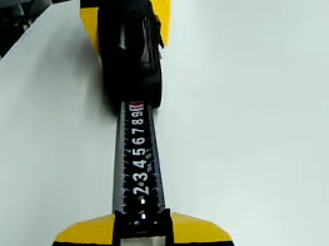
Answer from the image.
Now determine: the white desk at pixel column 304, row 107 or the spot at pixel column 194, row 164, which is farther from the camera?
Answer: It's the white desk at pixel column 304, row 107.
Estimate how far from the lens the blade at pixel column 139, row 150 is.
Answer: The blade at pixel column 139, row 150 sits about 16.2 cm away.
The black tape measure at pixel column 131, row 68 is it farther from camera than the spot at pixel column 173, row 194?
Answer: Yes.
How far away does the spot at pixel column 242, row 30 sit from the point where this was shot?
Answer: Depth: 32.5 cm.
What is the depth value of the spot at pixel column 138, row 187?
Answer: Around 14.1 cm.
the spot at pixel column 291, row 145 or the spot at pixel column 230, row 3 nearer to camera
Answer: The spot at pixel column 291, row 145 is closer to the camera.
